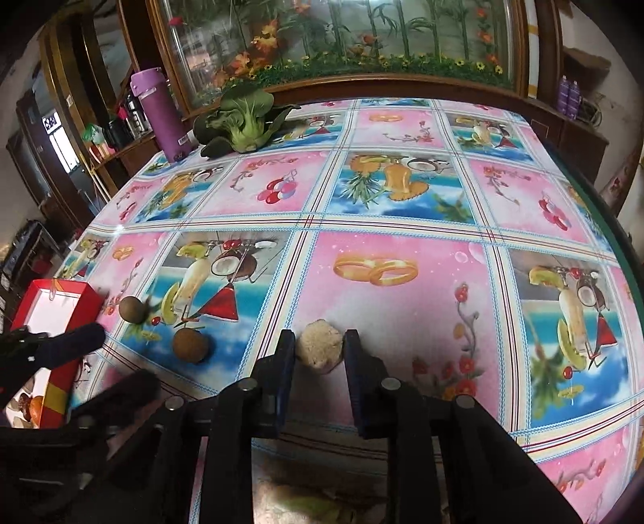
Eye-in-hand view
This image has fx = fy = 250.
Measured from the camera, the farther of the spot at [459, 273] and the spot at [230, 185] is the spot at [230, 185].
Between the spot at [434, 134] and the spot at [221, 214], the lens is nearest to the spot at [221, 214].
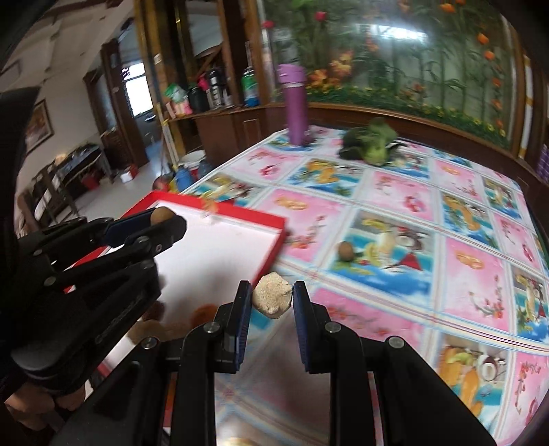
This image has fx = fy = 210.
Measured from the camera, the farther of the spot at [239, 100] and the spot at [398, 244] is the spot at [239, 100].
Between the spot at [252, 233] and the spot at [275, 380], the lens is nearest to the spot at [275, 380].
